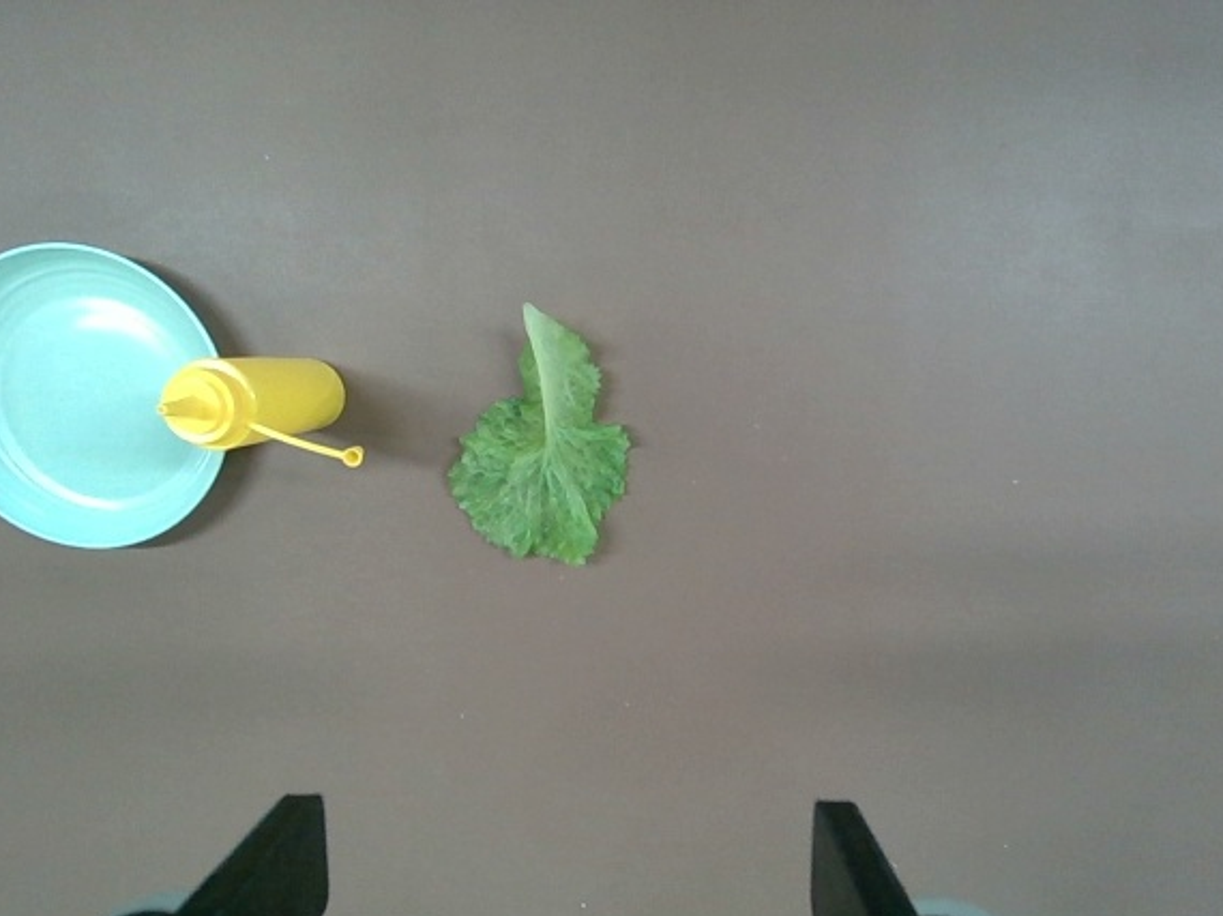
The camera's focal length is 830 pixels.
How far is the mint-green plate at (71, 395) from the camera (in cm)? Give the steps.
Actual size: about 19.7 cm
Edge pixels: (81, 247), (81, 545)
Size in pixels = 545 - 247 = 298 px
Distance from the camera = focal length * actual size / size in pixels = 830 * 19.7 / 298 = 54.9 cm
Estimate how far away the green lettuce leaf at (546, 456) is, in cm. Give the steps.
Actual size: about 14.4 cm
Edge pixels: (504, 548), (593, 358)
Size in pixels = sqrt((593 - 504)^2 + (548 - 358)^2) = 210 px
Distance from the camera = focal length * actual size / size in pixels = 830 * 14.4 / 210 = 56.9 cm
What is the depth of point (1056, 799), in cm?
61.8
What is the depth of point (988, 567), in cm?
58.3
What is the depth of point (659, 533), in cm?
58.1
